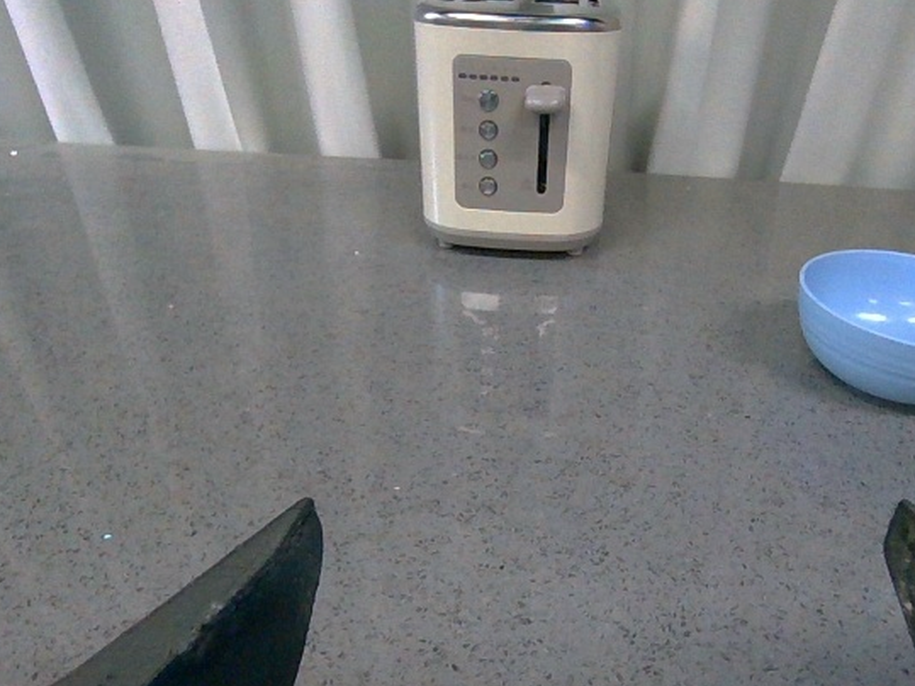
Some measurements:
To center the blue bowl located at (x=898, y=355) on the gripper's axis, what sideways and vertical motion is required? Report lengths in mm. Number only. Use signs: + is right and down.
[+179, +92]

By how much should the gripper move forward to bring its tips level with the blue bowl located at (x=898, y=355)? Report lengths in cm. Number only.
22.8

